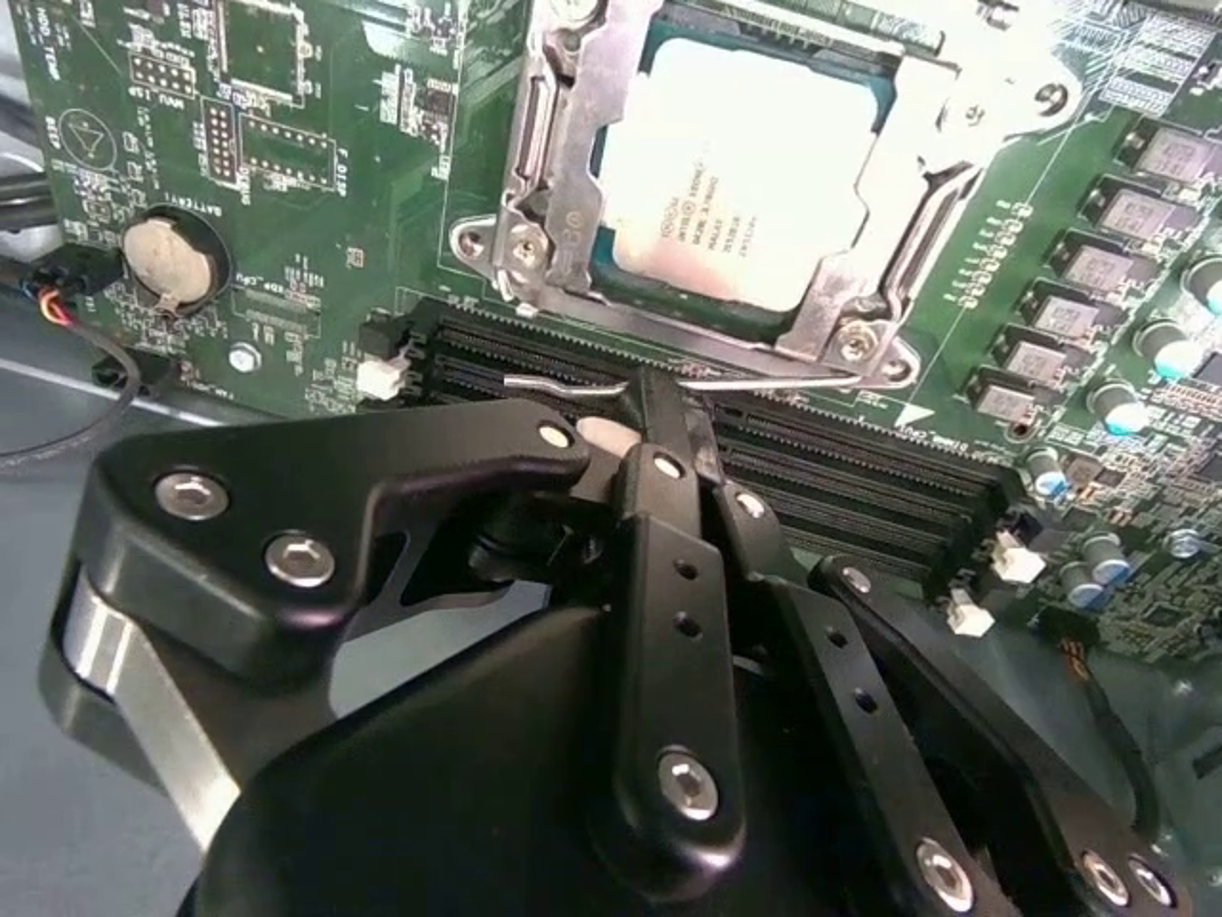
Could a parallel gripper set to 7.3 cm close around the cpu @ (745, 172)? Answer yes or no. Answer: yes
what is distance of the green motherboard @ (285, 132) to the camera Answer: Roughly 15.4 cm.
camera to the round coin battery @ (163, 256) distance pls Answer: The round coin battery @ (163, 256) sits about 16.8 cm away.
